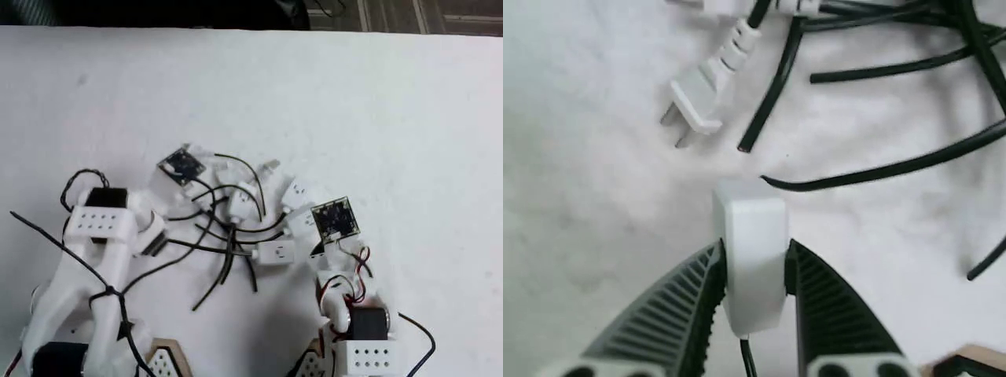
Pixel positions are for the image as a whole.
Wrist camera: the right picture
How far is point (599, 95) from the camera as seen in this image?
0.483 ft

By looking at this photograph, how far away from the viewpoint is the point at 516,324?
18.9 centimetres

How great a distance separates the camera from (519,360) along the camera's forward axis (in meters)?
0.197

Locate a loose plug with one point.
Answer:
[700, 99]

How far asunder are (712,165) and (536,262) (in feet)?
0.337

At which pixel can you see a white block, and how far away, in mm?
(753, 220), 109 mm

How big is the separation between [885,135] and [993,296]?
0.091 metres

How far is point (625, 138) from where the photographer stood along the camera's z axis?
15.2 centimetres

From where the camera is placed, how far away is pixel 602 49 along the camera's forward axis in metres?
0.141

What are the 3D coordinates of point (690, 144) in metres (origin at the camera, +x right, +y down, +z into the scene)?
(-0.027, -0.019, 0.150)

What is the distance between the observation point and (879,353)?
0.262 ft

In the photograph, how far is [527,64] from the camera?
0.146 metres

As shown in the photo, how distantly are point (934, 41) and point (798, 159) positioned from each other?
0.065 metres

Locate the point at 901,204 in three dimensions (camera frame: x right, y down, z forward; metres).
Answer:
(0.062, 0.006, 0.150)

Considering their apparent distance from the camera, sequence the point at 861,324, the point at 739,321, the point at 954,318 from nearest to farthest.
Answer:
the point at 861,324 < the point at 739,321 < the point at 954,318

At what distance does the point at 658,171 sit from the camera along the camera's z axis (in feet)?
0.509

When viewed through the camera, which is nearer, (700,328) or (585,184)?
(700,328)

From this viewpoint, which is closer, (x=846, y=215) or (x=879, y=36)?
(x=879, y=36)

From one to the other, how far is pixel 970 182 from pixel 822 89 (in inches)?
2.83
